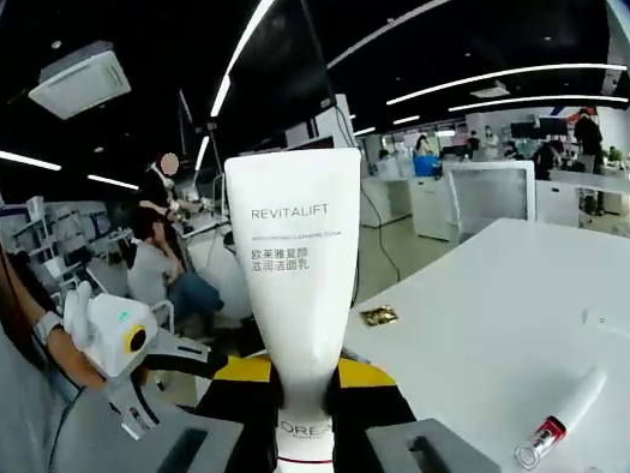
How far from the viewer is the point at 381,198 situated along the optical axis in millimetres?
3698

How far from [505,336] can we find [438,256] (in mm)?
2289

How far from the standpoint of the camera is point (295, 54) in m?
0.46

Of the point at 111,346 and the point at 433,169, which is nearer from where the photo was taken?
the point at 111,346

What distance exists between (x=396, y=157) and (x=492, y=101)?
3.28 m

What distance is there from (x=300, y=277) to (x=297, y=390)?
0.05 m

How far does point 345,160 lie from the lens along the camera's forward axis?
0.08 meters

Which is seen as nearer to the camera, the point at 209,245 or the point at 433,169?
the point at 209,245

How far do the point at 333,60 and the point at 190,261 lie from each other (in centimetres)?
346.2

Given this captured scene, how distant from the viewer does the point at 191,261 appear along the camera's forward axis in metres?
1.58

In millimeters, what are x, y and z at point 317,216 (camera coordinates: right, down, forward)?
(1, -6, 82)

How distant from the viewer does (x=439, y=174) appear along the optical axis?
2564mm

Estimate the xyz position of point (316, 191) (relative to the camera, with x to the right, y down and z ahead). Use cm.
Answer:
(0.0, -1.4, 8.1)

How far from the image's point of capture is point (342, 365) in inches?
3.74

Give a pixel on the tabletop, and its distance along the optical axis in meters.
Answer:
(483, 325), 0.352 meters

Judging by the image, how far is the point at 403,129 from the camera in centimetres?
523.5

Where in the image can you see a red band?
(555, 426)

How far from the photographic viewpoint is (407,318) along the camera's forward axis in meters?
0.44

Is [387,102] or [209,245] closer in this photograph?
[209,245]
